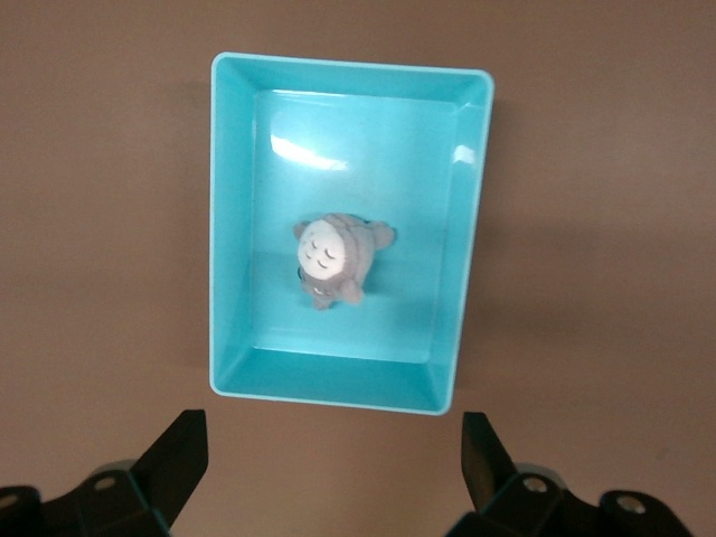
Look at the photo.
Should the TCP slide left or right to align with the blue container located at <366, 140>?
Right
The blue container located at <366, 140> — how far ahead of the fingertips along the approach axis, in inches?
13 inches
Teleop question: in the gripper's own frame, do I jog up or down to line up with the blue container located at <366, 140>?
Up
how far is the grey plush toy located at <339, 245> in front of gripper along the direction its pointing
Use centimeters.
26 centimeters
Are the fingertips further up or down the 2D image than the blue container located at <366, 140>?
Down
